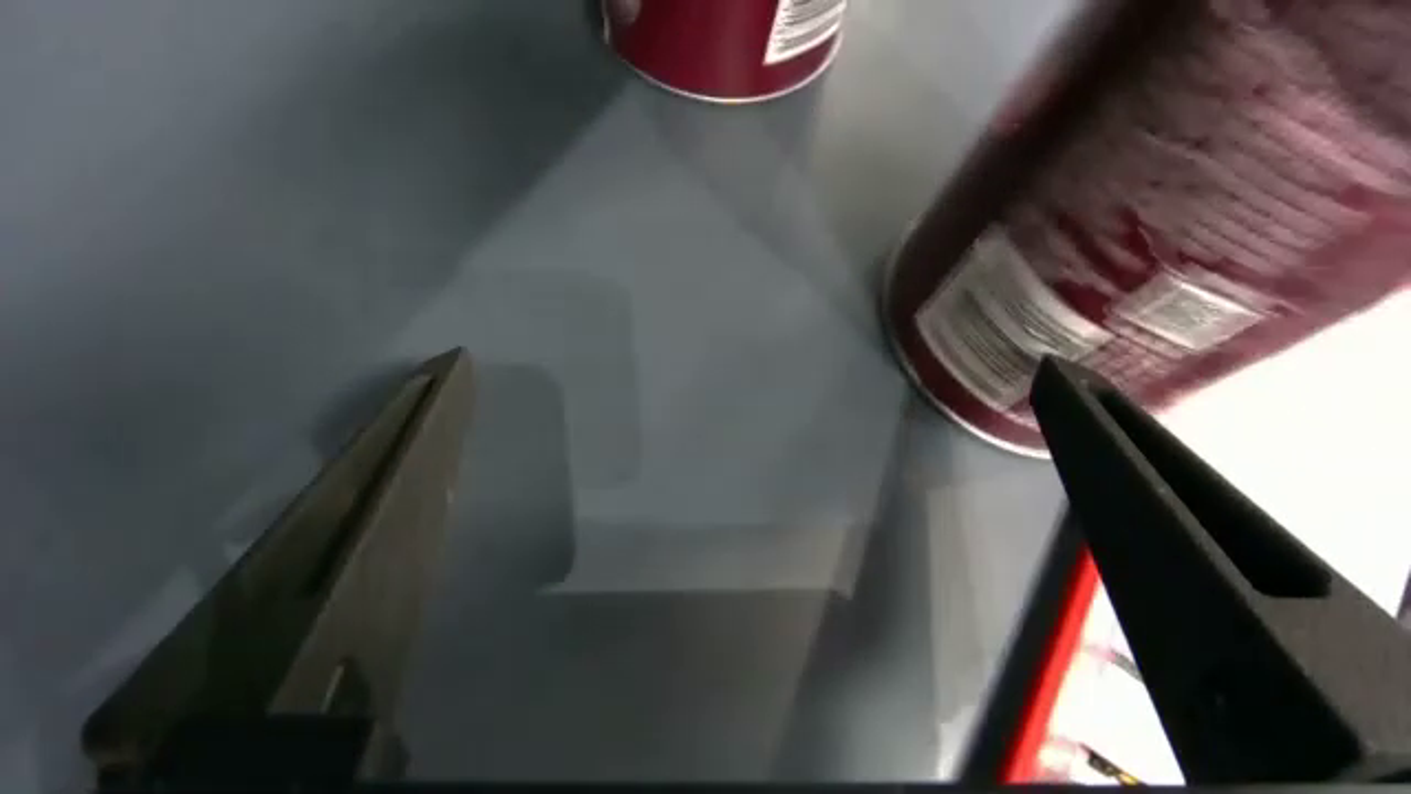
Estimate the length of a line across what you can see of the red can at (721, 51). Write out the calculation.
Real size ≈ 5.4 cm
Edge pixels: (616, 51), (834, 51)
Apparent size = 834 - 616 = 218 px
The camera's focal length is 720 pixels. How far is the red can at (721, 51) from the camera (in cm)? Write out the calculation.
Distance from the camera = focal length · real size / apparent size = 720 · 5.4 / 218 = 17.8 cm
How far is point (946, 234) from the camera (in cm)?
13.4
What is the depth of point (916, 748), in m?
0.132
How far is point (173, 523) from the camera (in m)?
0.132
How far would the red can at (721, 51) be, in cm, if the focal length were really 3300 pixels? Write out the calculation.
Distance from the camera = focal length · real size / apparent size = 3300 · 5.4 / 218 = 81.7 cm
